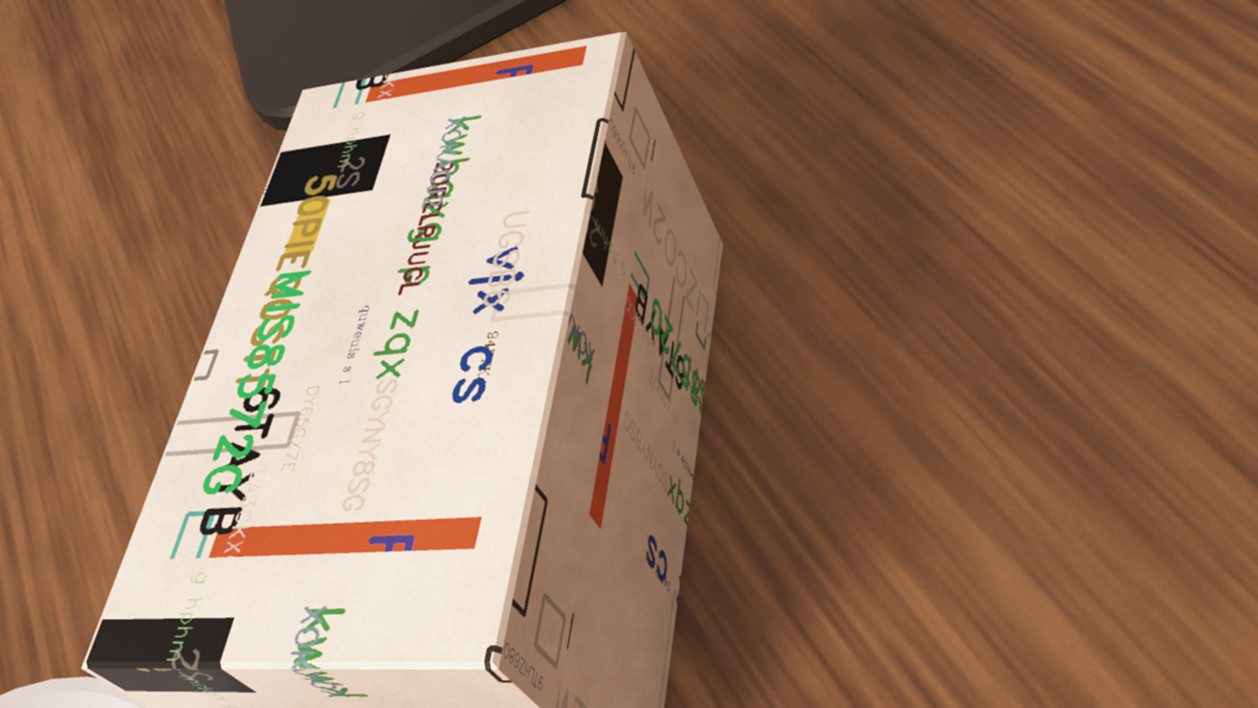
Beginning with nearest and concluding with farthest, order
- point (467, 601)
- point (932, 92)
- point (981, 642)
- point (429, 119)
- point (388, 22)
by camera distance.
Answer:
point (467, 601), point (981, 642), point (429, 119), point (932, 92), point (388, 22)

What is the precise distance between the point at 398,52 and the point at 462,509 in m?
0.212

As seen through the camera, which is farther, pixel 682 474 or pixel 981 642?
pixel 682 474

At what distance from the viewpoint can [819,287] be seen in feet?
0.956

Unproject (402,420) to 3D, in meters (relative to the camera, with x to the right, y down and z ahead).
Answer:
(-0.037, 0.011, 0.218)

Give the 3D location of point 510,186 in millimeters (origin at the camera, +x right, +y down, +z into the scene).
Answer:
(-22, -31, 242)

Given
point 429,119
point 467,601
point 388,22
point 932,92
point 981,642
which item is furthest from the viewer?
point 388,22

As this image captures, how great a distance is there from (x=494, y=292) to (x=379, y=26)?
0.625 ft

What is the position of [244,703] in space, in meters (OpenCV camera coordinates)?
(-0.062, 0.057, 0.216)

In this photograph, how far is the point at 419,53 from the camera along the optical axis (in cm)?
37.8

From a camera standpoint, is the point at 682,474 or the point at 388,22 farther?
the point at 388,22

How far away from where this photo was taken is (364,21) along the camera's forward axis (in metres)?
0.395

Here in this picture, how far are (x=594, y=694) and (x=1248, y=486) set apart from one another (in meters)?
0.120

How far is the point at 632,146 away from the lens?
0.255 meters

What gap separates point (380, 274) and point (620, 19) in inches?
6.18

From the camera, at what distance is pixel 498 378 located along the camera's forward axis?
216 millimetres

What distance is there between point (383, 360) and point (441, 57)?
17.6 centimetres

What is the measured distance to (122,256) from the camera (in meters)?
0.386

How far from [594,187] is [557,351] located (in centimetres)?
3.6

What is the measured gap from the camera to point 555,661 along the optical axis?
0.669 ft

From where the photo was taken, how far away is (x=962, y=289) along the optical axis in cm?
27.8

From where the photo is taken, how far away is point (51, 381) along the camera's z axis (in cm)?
36.4
